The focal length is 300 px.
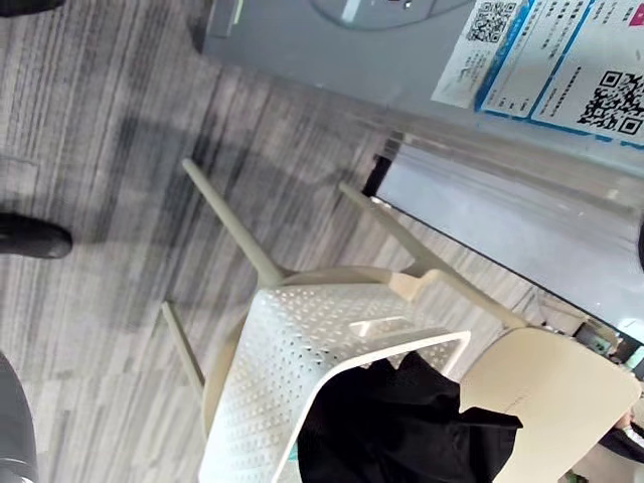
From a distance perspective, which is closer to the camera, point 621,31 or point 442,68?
point 621,31

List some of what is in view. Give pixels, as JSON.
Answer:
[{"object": "basket", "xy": [302, 343]}]

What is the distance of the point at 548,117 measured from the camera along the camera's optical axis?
0.586 feet

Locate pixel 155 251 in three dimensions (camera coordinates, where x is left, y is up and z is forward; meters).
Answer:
(0.412, -0.001, 0.721)

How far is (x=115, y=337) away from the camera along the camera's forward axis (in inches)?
29.76

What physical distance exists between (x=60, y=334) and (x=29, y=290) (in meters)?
0.129

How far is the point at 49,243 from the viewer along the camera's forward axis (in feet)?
1.935

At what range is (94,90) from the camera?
1.816ft

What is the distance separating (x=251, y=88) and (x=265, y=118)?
72mm

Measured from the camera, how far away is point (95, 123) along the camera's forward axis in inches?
22.45

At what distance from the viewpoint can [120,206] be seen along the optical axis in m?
0.646

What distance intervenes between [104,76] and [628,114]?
0.733 meters

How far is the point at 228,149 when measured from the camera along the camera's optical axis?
28.59 inches

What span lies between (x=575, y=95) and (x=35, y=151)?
0.758 m

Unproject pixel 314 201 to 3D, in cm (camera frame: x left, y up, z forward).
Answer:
(4.8, 14.9, 92.8)

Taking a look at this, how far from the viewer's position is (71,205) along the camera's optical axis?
0.600 metres

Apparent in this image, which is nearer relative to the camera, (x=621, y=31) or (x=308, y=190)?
(x=621, y=31)
